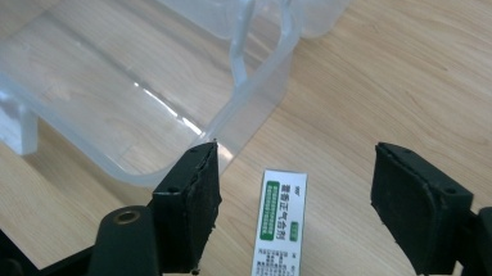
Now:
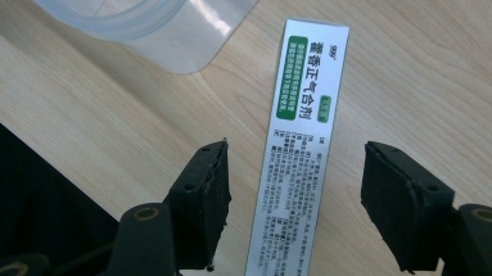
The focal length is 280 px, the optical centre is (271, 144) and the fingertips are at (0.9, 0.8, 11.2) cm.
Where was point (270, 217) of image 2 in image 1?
out of view
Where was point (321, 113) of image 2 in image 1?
[292, 234]
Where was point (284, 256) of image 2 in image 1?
out of view
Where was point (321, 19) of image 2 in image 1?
[290, 165]
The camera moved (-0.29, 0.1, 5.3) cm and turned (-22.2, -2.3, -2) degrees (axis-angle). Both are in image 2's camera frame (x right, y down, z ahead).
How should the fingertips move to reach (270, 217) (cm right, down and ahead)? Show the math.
In image 1: out of view, so can't triangulate
Depth by eye: about 11.9 cm
Right of the camera = (x - centre x) * depth / focal length = (270 - 271) * 11.9 / 280 = 0.0 cm
Down from the camera = (y - centre y) * depth / focal length = (217 - 144) * 11.9 / 280 = 3.1 cm
Offset = (right, down, depth) - fingertips = (0.0, 3.1, 11.9) - (0.9, 0.8, 11.2) = (-0.9, 2.3, 0.7) cm
Would the fingertips close on that exact spot? no
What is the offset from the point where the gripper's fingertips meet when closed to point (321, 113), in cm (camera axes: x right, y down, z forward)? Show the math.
In image 1: (292, 234)
Lens distortion: small
Corrected for the turn = (292, 234) rotated by (22.2, 2.3, 2) degrees = (301, 124)
Parallax in x = 301 - 321 = -20 px
Pixels from centre = 301 - 271 = 30 px
Depth = (focal length * move right - pixels from centre * move ahead) / parallax = (280 * (-0.29) - 30 * 5.3) / (-20) = (-81.2 - 159) / (-20) = -240.2 / (-20) = 12.0 cm
Right of the camera = (x - centre x) * depth / focal length = (321 - 271) * 12.0 / 280 = 2.1 cm
Down from the camera = (y - centre y) * depth / focal length = (113 - 144) * 12.0 / 280 = -1.3 cm
Offset = (right, down, depth) - fingertips = (2.1, -1.3, 12.0) - (0.9, 0.8, 11.2) = (1.2, -2.1, 0.8) cm
Would the fingertips close on that exact spot? no
